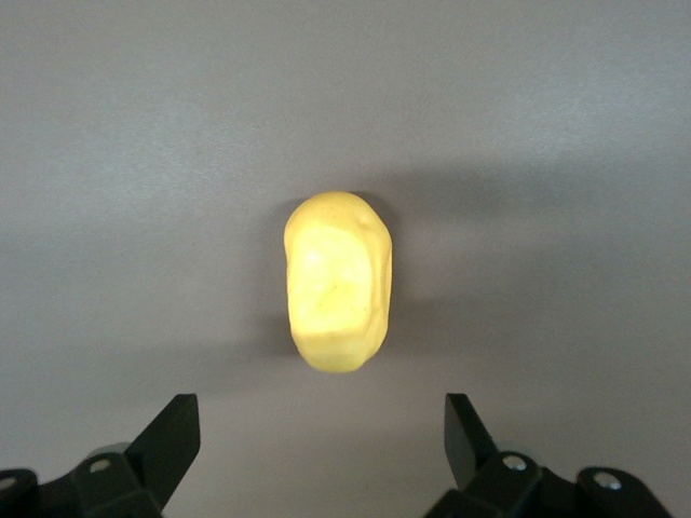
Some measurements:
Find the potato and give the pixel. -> 336,281
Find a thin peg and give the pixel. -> I can't find the thin peg in this picture.
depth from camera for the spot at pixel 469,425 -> 12.6 cm
